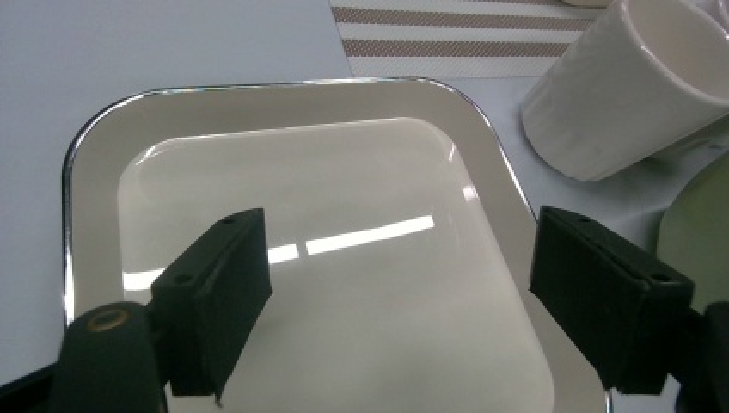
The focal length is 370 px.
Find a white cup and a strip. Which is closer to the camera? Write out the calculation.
White cup: at (633, 90), depth ≈ 14.1 cm
Strip: at (494, 23), depth ≈ 22.9 cm
Compare the depths: 14.1 < 22.9
Closer to the camera: white cup
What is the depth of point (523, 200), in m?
0.148
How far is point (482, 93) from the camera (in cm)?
20.0
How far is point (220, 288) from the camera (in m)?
0.069
